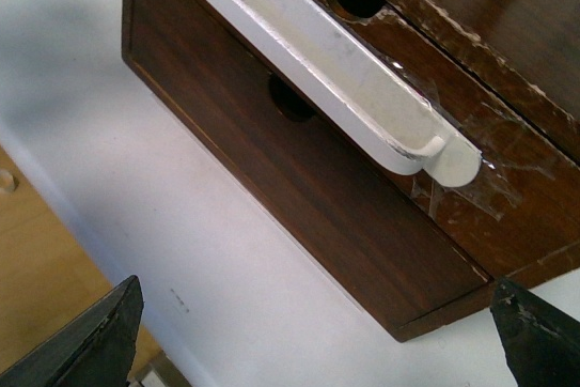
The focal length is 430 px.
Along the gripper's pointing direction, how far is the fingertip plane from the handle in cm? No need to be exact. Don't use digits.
Sixteen centimetres.

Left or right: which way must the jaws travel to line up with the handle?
Right.

